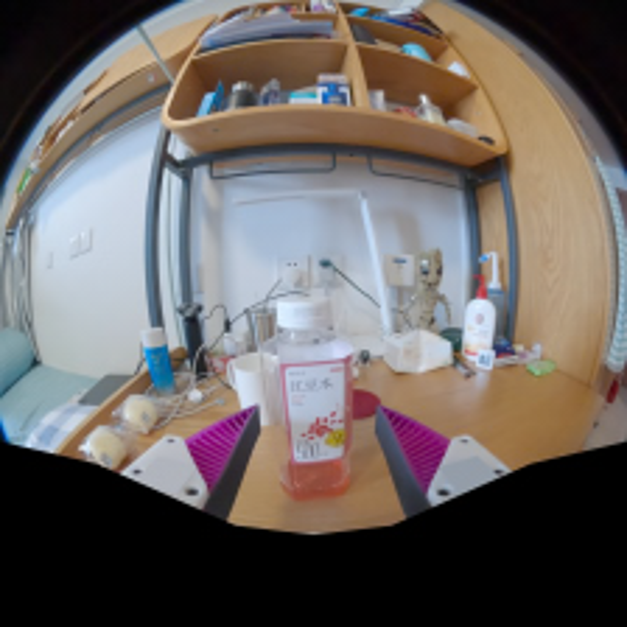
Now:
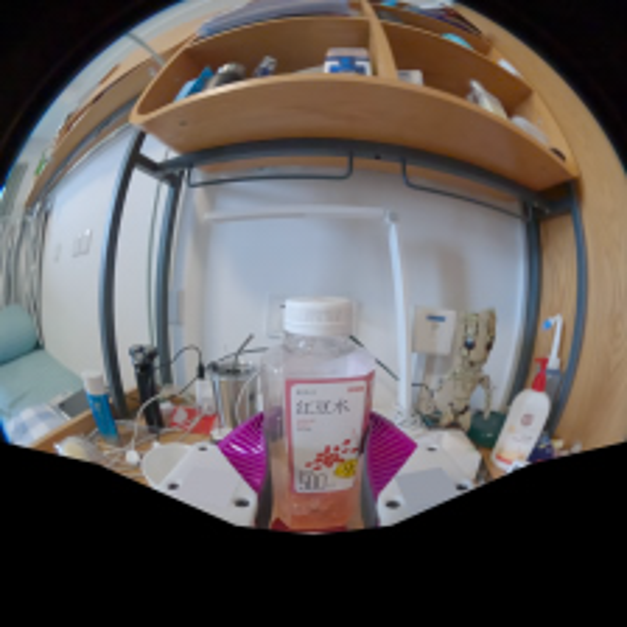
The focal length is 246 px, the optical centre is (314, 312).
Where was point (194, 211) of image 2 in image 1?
[204, 199]
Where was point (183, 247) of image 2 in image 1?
[198, 229]
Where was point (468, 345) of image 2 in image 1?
[425, 272]
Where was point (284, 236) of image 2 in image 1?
[283, 213]
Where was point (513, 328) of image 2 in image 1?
[462, 268]
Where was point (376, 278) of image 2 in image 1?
[354, 238]
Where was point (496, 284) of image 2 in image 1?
[443, 235]
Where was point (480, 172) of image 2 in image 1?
[424, 158]
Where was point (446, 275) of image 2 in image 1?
[403, 232]
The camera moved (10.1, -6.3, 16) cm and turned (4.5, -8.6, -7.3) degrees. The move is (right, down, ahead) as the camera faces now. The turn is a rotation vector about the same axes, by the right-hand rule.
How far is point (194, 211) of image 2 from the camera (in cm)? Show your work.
In image 1: (204, 199)
Lens distortion: too large to triangulate
Estimated depth ≈ 47.1 cm
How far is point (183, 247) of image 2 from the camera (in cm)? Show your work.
In image 1: (198, 229)
Lens distortion: too large to triangulate
Estimated depth ≈ 48.1 cm
